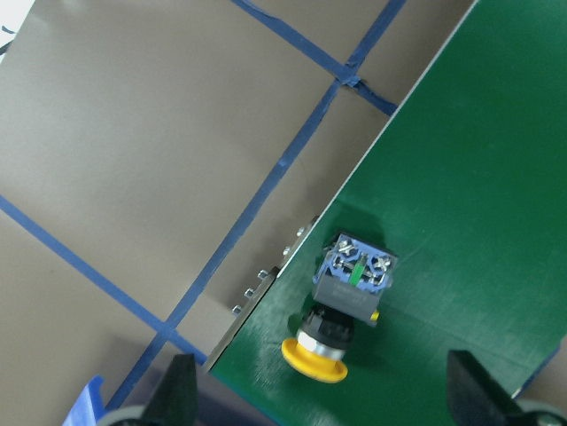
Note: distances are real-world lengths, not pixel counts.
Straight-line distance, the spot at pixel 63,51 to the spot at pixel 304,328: 0.30 m.
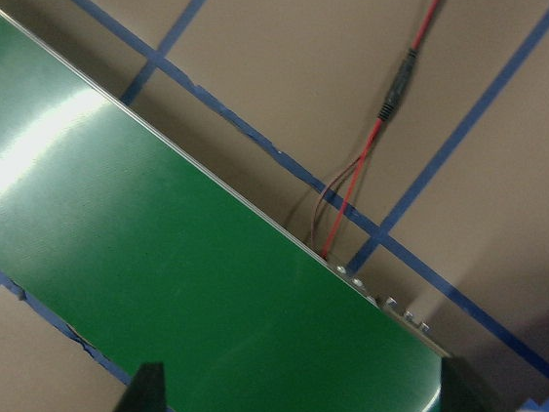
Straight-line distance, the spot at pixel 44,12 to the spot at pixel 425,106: 0.33 m.
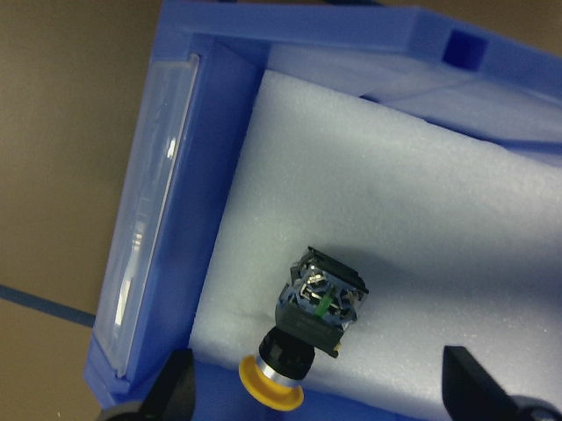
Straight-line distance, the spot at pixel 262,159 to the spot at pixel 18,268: 0.17 m.
